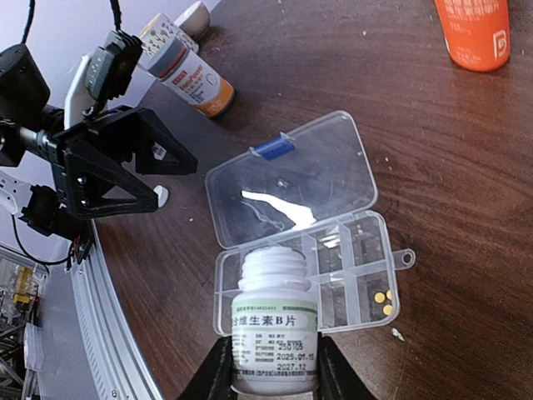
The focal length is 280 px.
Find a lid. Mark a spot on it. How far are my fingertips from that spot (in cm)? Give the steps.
Where the fingertips would meet: at (275, 349), depth ≈ 9.2 cm
Lid: at (310, 177), depth ≈ 19.0 cm
Forward = object depth − fingertip depth = 19.0 − 9.2 = 9.8 cm
Right of the fingertips ≈ 2.5 cm
Down from the fingertips ≈ -6.9 cm
Distance = √(forward² + right² + down²) = √(9.8² + 2.5² + (-6.9)²) = 12.2 cm
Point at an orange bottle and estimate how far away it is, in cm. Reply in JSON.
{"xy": [475, 24], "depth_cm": 12.3}
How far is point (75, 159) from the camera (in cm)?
17.3
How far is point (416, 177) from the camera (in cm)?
16.3
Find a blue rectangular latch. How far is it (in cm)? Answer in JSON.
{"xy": [278, 146], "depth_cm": 19.8}
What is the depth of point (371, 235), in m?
0.151
